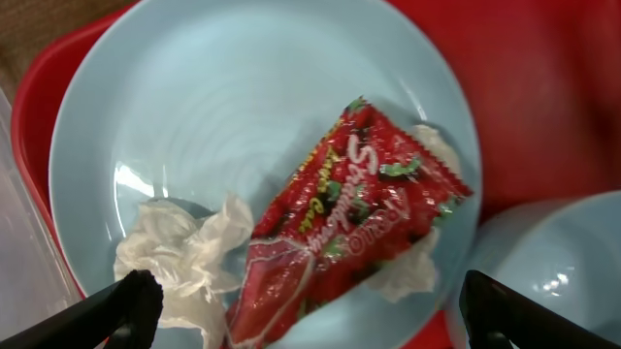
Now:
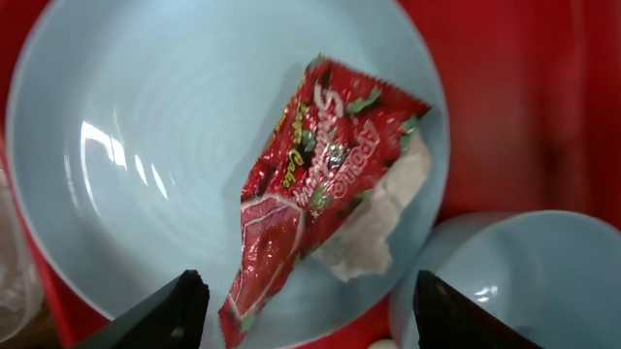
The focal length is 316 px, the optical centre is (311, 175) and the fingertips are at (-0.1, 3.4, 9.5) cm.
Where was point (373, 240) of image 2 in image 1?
[415, 260]
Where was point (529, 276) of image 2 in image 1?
[606, 263]
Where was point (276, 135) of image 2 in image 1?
[299, 175]
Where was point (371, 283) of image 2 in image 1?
[419, 302]
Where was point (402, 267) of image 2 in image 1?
[451, 276]
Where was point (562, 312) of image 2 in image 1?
out of view
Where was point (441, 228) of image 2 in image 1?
[490, 224]
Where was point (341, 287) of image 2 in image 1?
[389, 309]
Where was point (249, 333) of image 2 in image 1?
out of view
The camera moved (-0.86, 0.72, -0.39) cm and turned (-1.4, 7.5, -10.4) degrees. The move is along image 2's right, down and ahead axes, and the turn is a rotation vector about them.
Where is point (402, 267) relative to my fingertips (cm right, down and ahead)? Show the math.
Same point in image 1: (451, 276)
Lens distortion: small
With the camera's turn undone = (451, 276) rotated by (1.4, -7.5, 10.4) degrees = (385, 282)
Disparity in x = 385 - 402 = -17 px
Pixels from centre = 385 - 311 = 74 px
Depth = (focal length * move right - pixels from centre * move ahead) / disparity = (316 * (-0.86) - 74 * (-0.39)) / (-17) = (-271.76 - (-28.86)) / (-17) = -242.9 / (-17) = 14.3 cm
Right of the camera = (x - centre x) * depth / focal length = (402 - 311) * 14.3 / 316 = 4.1 cm
Down from the camera = (y - centre y) * depth / focal length = (267 - 175) * 14.3 / 316 = 4.2 cm
Offset = (right, down, depth) - fingertips = (4.1, 4.2, 14.3) - (-0.1, 3.4, 9.5) = (4.2, 0.8, 4.8) cm
Between the fingers? no
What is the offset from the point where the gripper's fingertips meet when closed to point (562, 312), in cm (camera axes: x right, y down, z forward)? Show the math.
Same point in image 1: out of view, so can't triangulate
Depth by eye ≈ 16.6 cm
Right of the camera ≈ 13.4 cm
Down from the camera ≈ 7.3 cm
Offset = (right, down, depth) - fingertips = (13.4, 7.3, 16.6) - (-0.1, 3.4, 9.5) = (13.5, 3.9, 7.1) cm
Between the fingers? no
